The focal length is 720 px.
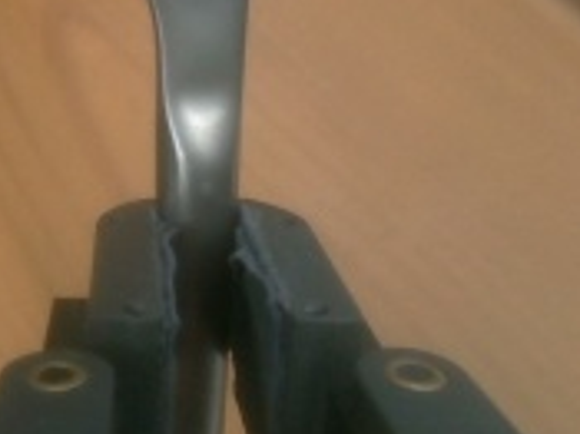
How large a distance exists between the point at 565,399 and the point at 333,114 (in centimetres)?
9.2

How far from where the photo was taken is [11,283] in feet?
0.614

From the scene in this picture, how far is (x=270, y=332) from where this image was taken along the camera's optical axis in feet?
0.255

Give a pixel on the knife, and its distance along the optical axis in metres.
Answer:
(193,61), 0.081 metres

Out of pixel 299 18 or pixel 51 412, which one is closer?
pixel 51 412

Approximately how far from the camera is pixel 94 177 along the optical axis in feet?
0.654

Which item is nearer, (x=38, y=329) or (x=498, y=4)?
(x=38, y=329)

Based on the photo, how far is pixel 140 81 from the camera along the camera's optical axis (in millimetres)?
211

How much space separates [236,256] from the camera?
0.291 feet

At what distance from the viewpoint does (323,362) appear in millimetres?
75

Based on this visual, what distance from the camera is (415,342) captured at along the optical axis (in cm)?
19.0

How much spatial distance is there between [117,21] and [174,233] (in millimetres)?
151

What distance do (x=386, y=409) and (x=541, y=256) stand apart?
5.69 inches

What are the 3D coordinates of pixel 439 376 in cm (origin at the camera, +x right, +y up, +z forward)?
(1.4, -1.5, 7.3)

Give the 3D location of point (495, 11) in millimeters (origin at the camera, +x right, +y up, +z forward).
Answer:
(58, 60, 227)

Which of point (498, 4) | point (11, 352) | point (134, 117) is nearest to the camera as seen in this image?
point (11, 352)

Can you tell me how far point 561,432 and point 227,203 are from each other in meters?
0.131

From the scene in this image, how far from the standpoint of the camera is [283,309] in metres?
0.075
